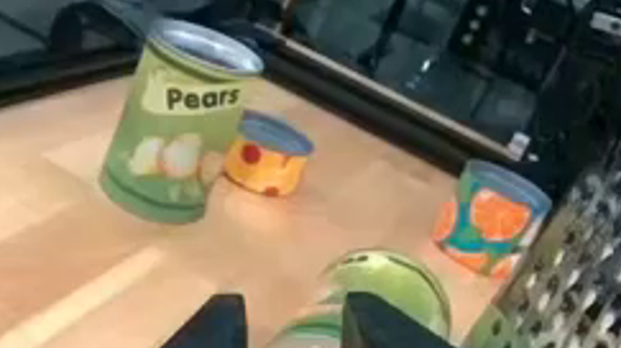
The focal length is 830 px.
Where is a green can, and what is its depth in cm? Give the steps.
Position in the image: (195, 70)
Endpoints: (141, 216), (212, 32)
Apparent size = √((212 − 141)² + (216 − 32)²) = 197 px
Physical size ≈ 11.1 cm
Depth = focal length × physical size ÷ apparent size = 830 × 11.1 ÷ 197 = 46.8 cm
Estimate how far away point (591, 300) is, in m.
0.269
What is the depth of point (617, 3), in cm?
53.1
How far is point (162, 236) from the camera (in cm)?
45.6
